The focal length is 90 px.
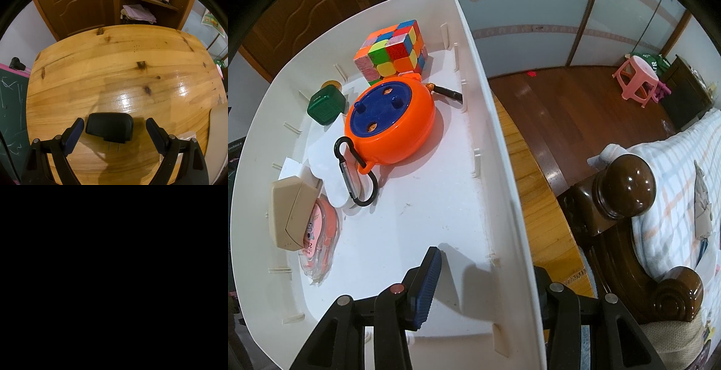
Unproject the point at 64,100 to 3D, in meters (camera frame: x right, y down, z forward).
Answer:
(-0.089, 0.010, 0.138)

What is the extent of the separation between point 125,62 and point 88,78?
0.234 ft

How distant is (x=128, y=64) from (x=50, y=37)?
1257 millimetres

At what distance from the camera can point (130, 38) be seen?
0.567 ft

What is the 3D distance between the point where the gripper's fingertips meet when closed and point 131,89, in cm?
5.2

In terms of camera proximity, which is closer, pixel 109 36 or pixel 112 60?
pixel 112 60

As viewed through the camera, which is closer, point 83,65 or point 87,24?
point 83,65

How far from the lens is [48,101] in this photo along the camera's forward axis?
13.9 centimetres

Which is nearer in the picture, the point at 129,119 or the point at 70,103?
the point at 129,119

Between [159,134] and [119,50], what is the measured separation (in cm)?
16.1

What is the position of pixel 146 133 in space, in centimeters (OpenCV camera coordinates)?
(4.9, 5.8, 11.8)

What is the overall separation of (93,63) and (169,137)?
0.165m

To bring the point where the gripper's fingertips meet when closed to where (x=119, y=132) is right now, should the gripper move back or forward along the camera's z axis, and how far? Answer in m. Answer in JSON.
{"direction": "back", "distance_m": 0.032}

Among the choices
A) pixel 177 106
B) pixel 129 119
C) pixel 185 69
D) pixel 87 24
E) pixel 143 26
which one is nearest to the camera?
pixel 129 119

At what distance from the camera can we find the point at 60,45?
0.598 feet

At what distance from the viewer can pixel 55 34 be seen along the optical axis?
77.7 cm

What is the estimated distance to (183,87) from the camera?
0.442ft

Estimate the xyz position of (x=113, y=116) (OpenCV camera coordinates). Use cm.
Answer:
(-0.1, 2.6, 10.5)

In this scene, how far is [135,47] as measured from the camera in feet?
0.536

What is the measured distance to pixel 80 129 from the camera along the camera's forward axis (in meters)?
0.101

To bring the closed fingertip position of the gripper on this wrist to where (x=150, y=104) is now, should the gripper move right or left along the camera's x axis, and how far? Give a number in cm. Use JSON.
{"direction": "right", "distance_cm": 5.8}

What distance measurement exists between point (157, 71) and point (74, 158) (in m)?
0.219

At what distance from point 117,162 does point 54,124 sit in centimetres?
12.7

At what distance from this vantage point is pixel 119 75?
0.478 ft

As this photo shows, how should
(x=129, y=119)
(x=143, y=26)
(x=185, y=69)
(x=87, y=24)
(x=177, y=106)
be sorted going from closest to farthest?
(x=129, y=119)
(x=177, y=106)
(x=185, y=69)
(x=143, y=26)
(x=87, y=24)

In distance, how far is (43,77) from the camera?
0.509ft

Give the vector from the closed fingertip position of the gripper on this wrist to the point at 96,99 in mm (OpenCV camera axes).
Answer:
(-28, -29, 6)
